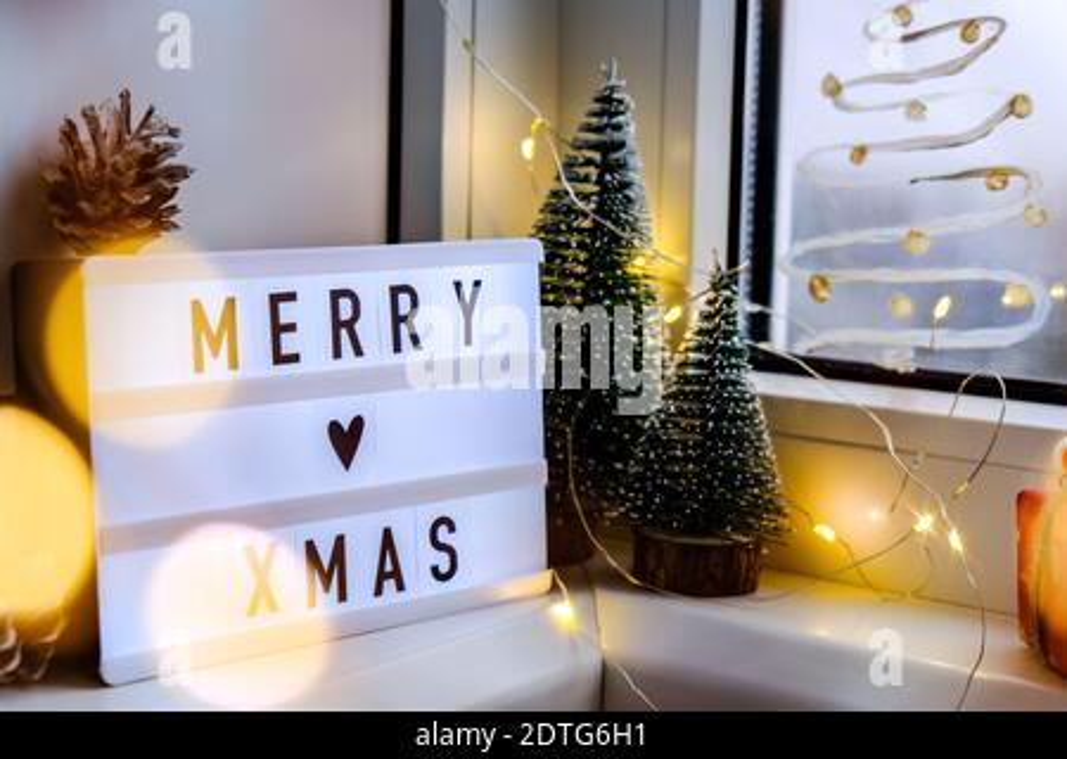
For this image, determine the depth of the lightbox sign. Reply in plain English. It's roughly 1.032 m from the lens.
How far from the camera would you say point (62,430) is? Reply in plain English. About 0.993 m.
Give the 3D distance separating the tree trunk stand seen at (695,563) and the lightbox sign seen at (307,442). Reply in plain English. Roughly 0.207 m in a straight line.
distance from camera to the tall christmas tree seen at (608,285)? Reply in plain English. Roughly 1.128 m from the viewpoint.
Tell me the distance from the viewpoint to the tree trunk stand seen at (695,563). Reply in plain English. Looks like 1.109 m.
Tell me the distance between point (62,430) and the tall christmas tree seen at (608,285). Reply in plain English. roughly 0.286 m
Estimate the distance that separates point (629,27) and point (650,485). Reply in plain English. 0.258 m
